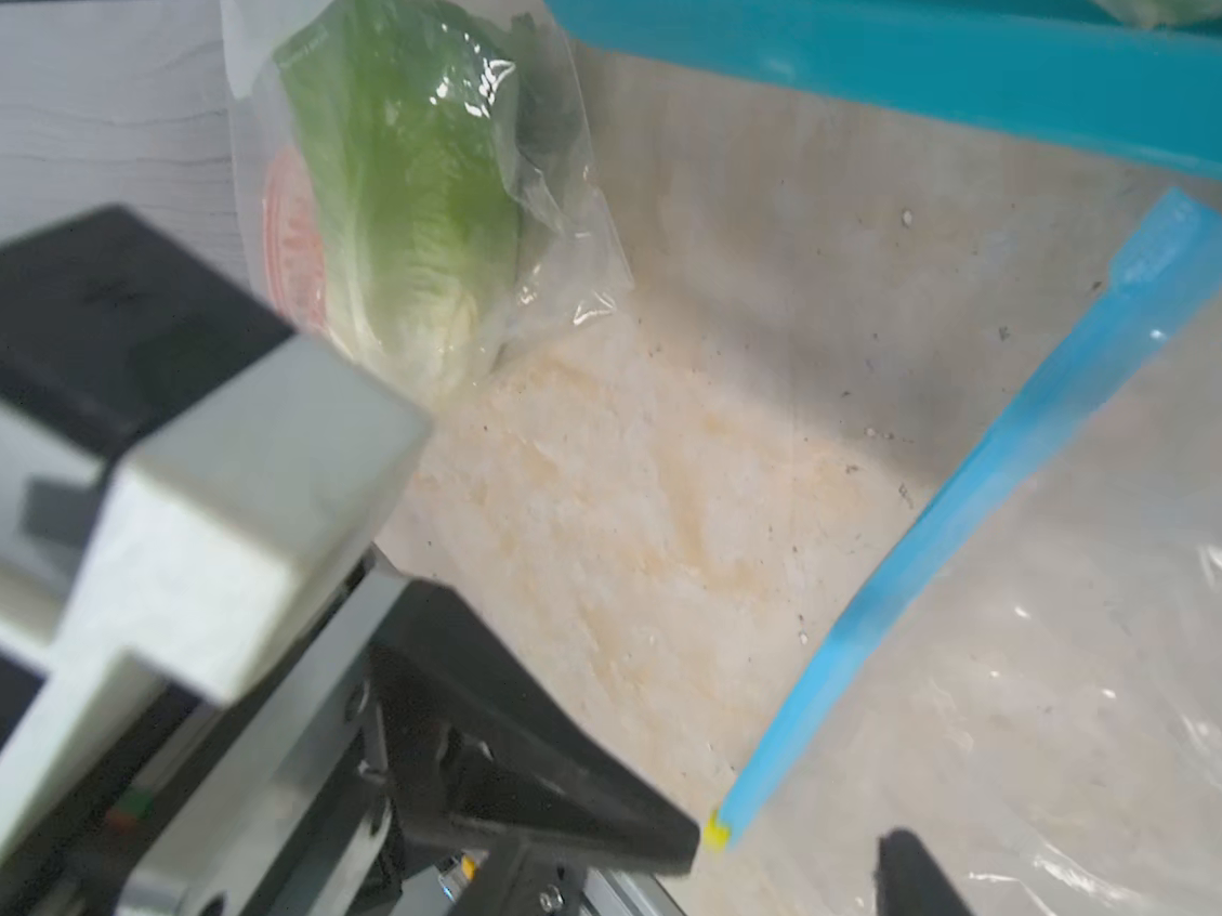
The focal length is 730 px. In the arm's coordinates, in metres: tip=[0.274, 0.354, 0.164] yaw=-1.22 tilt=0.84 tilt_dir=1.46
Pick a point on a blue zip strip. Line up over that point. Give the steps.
Blue zip strip: pixel (1183, 251)
Where the gripper would land: (1094, 584)
Offset right in the image ≈ 0.017 m
Offset up in the image ≈ 0.081 m
Image right, in the arm's axes = (cos(yaw), sin(yaw)) = (cos(-1.22), sin(-1.22)) = (0.344, -0.939)
Image up, in the arm's axes = (-sin(yaw), cos(yaw)) = (0.939, 0.344)
Move = offset right × image right + offset up × image up = 0.017 × (0.344, -0.939) + 0.081 × (0.939, 0.344) = (0.082, 0.012) m
New position = tip + move = (0.274, 0.354) + (0.082, 0.012) = (0.356, 0.366) m
Length of the move = √(0.082² + 0.012²) = 0.083 m
Lined up already (within 0.02 m)? 0.083 ≥ 0.02, so no
